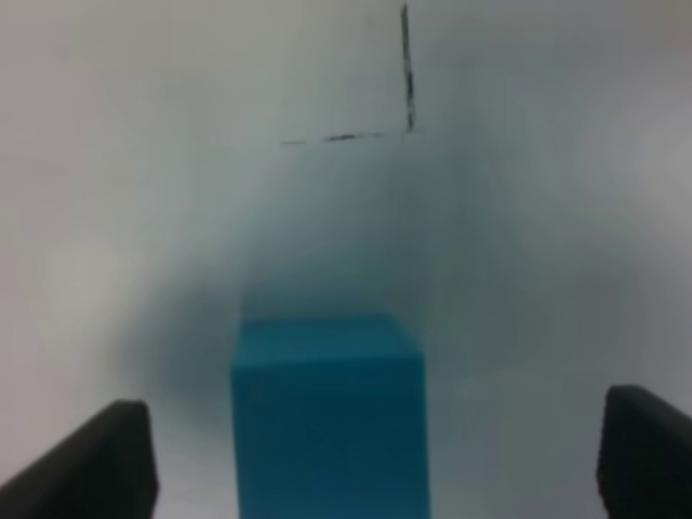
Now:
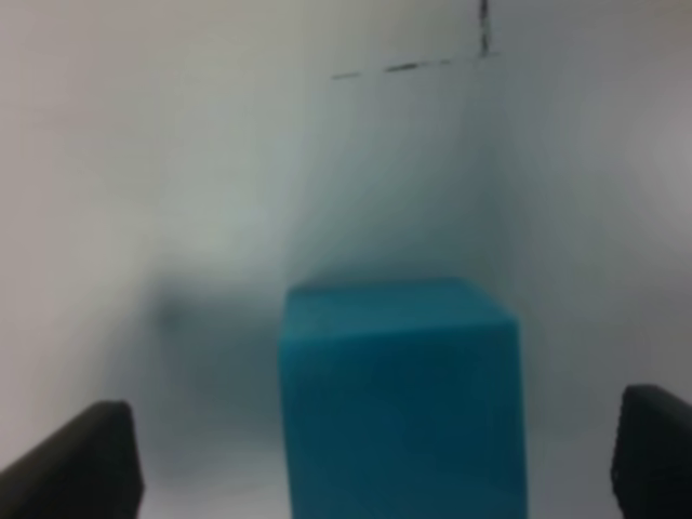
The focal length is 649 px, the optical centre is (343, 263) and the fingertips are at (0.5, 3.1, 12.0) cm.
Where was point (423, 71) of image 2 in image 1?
[358, 142]
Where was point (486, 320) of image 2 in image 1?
[398, 352]
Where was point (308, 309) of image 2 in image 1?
[257, 339]
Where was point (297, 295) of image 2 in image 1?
[249, 326]
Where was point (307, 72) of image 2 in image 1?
[261, 140]
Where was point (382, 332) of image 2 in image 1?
[317, 361]
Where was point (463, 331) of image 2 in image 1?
[383, 362]
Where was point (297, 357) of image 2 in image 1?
[246, 379]
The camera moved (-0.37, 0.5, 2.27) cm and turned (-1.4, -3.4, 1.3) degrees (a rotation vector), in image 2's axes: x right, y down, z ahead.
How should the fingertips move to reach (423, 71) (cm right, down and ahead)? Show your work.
Match in image 1: (358, 142)
Lens distortion: small
Without the rotation = (358, 142) rotated by (1.4, 3.4, -1.3) degrees = (394, 124)
Shift in y = 124 - 71 = 53 px
Pixels from centre = 124 - 263 = -139 px
Depth = (focal length · move down - pixels from centre · move ahead) / shift = (649 · 0.5 - (-139) · 2.27) / 53 = (324.5 - (-315.53)) / 53 = 640.03 / 53 = 12.1 cm
Right of the camera = (x - centre x) · depth / focal length = (423 - 343) · 12.1 / 649 = 1.5 cm
Down from the camera = (y - centre y) · depth / focal length = (71 - 263) · 12.1 / 649 = -3.6 cm
From the fingertips = (right, down, depth) - fingertips = (1.5, -3.6, 12.1) - (0.5, 3.1, 12.0) = (1.0, -6.7, 0.1) cm
Between the fingers? no
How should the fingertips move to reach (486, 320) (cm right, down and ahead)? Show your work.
Match in image 1: (398, 352)
Lens distortion: small
Without the rotation = (398, 352) rotated by (1.4, 3.4, -1.3) degrees = (439, 335)
Shift in x = 439 - 486 = -47 px
Pixels from centre = 439 - 343 = 96 px
Depth = (focal length · move right - pixels from centre · move ahead) / shift = (649 · (-0.37) - 96 · 2.27) / (-47) = (-240.13 - 217.92) / (-47) = -458.05 / (-47) = 9.7 cm
Right of the camera = (x - centre x) · depth / focal length = (486 - 343) · 9.7 / 649 = 2.1 cm
Down from the camera = (y - centre y) · depth / focal length = (320 - 263) · 9.7 / 649 = 0.9 cm
From the fingertips = (right, down, depth) - fingertips = (2.1, 0.9, 9.7) - (0.5, 3.1, 12.0) = (1.6, -2.2, -2.3) cm
Between the fingers? no
